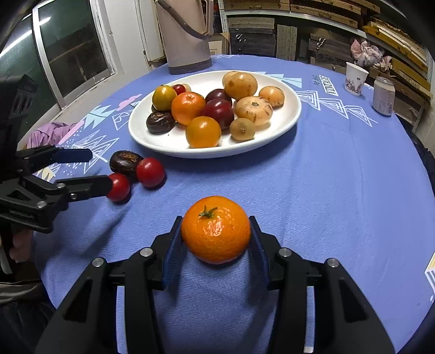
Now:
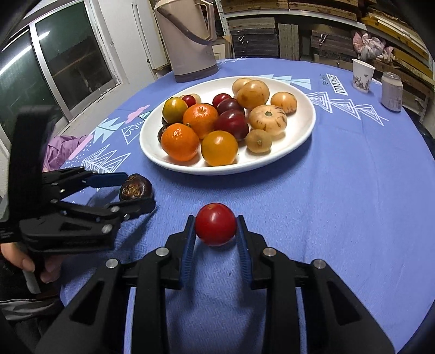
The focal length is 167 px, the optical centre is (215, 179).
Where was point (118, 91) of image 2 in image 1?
[112, 81]
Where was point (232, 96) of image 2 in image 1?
[222, 87]
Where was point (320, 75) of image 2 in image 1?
[312, 75]
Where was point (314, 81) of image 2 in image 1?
[305, 81]
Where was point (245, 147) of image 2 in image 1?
[229, 135]
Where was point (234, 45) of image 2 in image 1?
[231, 42]
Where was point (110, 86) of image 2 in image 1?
[105, 75]
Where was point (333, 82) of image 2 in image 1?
[325, 83]
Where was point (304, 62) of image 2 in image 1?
[299, 63]
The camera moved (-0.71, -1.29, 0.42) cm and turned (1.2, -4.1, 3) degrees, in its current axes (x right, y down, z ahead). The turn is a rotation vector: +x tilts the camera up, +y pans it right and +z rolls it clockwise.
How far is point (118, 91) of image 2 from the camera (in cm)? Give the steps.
Same point in image 1: (112, 81)
Lens distortion: too large to triangulate
Depth ≈ 110.7 cm
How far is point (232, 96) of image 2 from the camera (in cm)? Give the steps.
Same point in image 1: (222, 87)
Lens distortion: too large to triangulate
Depth ≈ 29.3 cm
